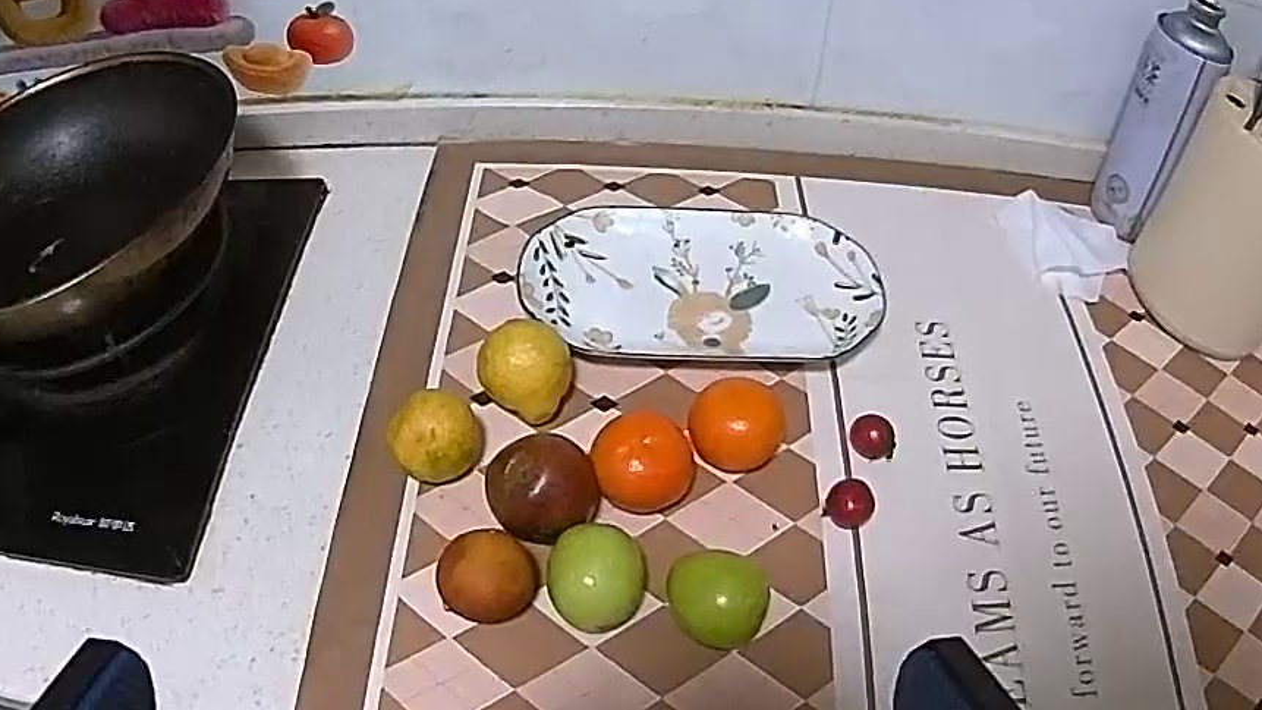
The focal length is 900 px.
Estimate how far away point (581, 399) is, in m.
0.615
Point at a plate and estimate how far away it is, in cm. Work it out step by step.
Pixel: (626, 280)
Edge pixels: (518, 281), (882, 287)
Size in the image = √((882 - 518)² + (287 - 281)²) = 364 px
Real size ≈ 27.7 cm
Distance from the camera = focal length · real size / size in the image = 900 · 27.7 / 364 = 68.5 cm
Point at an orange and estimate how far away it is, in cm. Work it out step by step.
Pixel: (642, 459)
Edge pixels: (591, 461), (694, 461)
Size in the image = 694 - 591 = 103 px
Real size ≈ 6.3 cm
Distance from the camera = focal length · real size / size in the image = 900 · 6.3 / 103 = 55.0 cm
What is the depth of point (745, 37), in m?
0.712
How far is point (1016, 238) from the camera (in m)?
0.703
